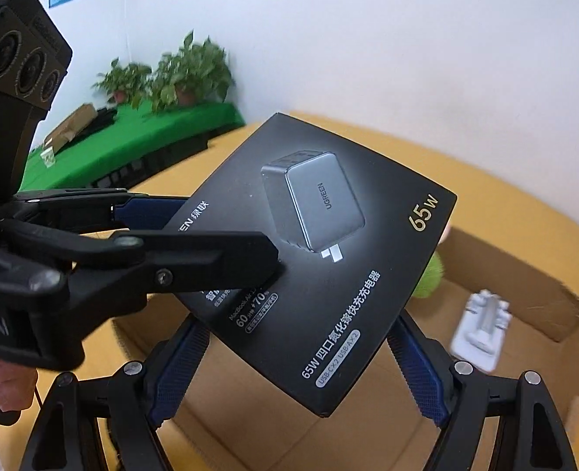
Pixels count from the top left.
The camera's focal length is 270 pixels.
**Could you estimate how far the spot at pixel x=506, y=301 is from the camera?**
0.263 m from the camera.

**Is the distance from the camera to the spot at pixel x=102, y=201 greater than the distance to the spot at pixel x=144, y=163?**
No.

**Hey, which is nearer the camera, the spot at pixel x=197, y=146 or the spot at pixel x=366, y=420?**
The spot at pixel x=366, y=420 sits closer.

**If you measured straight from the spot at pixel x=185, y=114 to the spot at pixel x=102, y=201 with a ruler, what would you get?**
approx 1.124 m

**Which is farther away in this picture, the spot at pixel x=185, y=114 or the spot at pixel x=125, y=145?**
The spot at pixel x=185, y=114 lies farther out.

